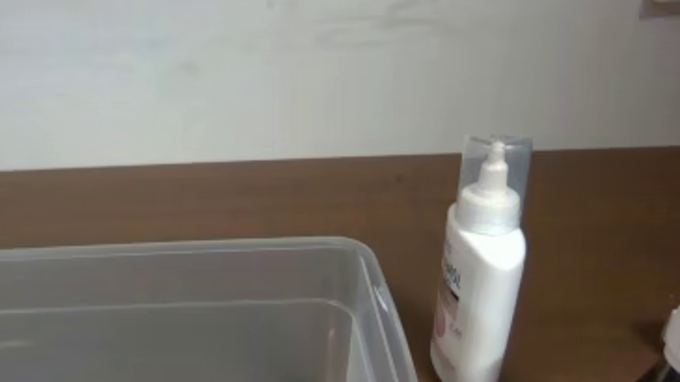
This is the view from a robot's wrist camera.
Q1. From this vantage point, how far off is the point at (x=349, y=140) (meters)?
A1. 0.63 m

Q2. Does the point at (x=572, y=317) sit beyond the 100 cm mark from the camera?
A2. no

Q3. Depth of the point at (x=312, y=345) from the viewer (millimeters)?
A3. 306 mm

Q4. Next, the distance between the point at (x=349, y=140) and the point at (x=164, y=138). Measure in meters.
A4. 0.19 m

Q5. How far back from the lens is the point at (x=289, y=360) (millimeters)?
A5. 309 mm

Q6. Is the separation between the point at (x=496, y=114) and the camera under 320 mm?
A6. no

